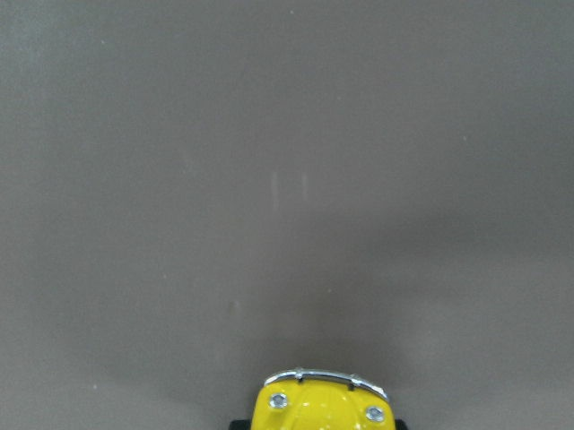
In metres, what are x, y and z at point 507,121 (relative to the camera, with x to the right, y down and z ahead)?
(0.086, -0.037, 0.162)

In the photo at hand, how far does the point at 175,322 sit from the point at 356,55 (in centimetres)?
12.6

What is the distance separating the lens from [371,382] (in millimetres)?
154

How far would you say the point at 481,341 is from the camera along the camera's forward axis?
0.508 ft

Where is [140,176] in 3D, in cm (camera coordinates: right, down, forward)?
(-5.8, -1.6, 16.4)

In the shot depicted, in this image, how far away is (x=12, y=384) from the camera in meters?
0.16

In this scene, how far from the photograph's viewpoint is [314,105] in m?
0.17

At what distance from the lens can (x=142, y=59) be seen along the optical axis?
169 mm

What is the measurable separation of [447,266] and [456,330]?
0.02 metres

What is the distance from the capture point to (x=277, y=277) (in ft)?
0.52

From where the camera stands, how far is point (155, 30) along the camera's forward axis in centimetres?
17.0

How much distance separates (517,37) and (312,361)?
0.15 metres

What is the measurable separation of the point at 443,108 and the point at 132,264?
0.14 metres

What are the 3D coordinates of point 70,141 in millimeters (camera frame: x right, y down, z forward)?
(-87, -30, 167)

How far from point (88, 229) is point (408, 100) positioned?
136 millimetres

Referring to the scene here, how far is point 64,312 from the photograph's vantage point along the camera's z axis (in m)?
0.16

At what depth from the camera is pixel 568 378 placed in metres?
0.15

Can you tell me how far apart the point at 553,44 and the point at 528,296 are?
10.0cm
